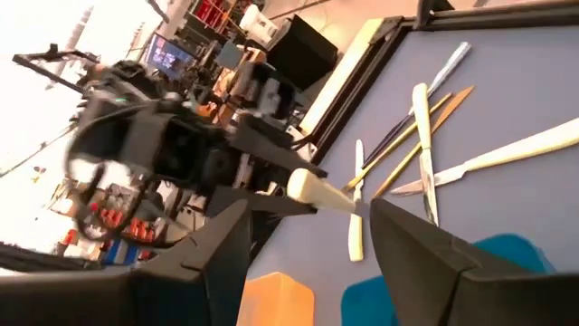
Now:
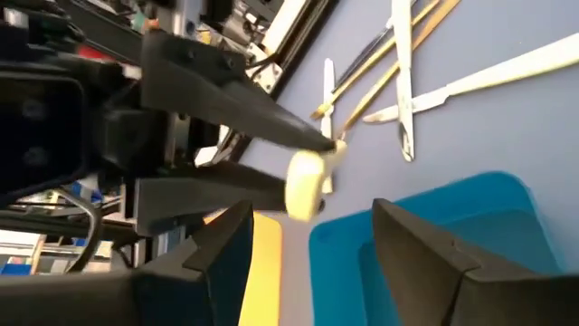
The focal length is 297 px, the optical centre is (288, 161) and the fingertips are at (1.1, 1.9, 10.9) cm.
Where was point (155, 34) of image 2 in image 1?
[244, 116]
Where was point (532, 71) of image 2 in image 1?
[538, 150]
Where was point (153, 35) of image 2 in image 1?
[243, 116]
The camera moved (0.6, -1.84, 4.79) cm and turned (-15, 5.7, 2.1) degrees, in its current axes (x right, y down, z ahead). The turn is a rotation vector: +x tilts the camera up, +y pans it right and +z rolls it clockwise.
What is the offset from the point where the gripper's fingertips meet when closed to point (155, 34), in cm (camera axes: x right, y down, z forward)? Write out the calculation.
Same point in image 1: (244, 116)
Lens distortion: small
Without the rotation = (244, 116) rotated by (15, -5.7, -2.1) degrees = (205, 32)
Shift in x = 205 − 155 = 50 px
Pixels from centre = 205 − 288 = -83 px
Depth = (focal length × move right − pixels from centre × move ahead) / shift = (297 × 0.6 − (-83) × 4.79) / 50 = (178.2 − (-397.57)) / 50 = 575.77 / 50 = 11.5 cm
Right of the camera = (x − centre x) × depth / focal length = (155 − 288) × 11.5 / 297 = -5.1 cm
Down from the camera = (y − centre y) × depth / focal length = (34 − 161) × 11.5 / 297 = -4.9 cm
Offset = (right, down, depth) − fingertips = (-5.1, -4.9, 11.5) − (1.1, 1.9, 10.9) = (-6.2, -6.8, 0.6) cm
Between the fingers? no
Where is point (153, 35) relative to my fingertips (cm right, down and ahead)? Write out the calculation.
Same point in image 1: (243, 116)
Lens distortion: small
Without the rotation = (243, 116) rotated by (15, -5.7, -2.1) degrees = (204, 32)
Shift in x = 204 − 153 = 51 px
Pixels from centre = 204 − 288 = -84 px
Depth = (focal length × move right − pixels from centre × move ahead) / shift = (297 × 0.6 − (-84) × 4.79) / 51 = (178.2 − (-402.36)) / 51 = 580.56 / 51 = 11.4 cm
Right of the camera = (x − centre x) × depth / focal length = (153 − 288) × 11.4 / 297 = -5.2 cm
Down from the camera = (y − centre y) × depth / focal length = (35 − 161) × 11.4 / 297 = -4.8 cm
Offset = (right, down, depth) − fingertips = (-5.2, -4.8, 11.4) − (1.1, 1.9, 10.9) = (-6.3, -6.7, 0.5) cm
Between the fingers? no
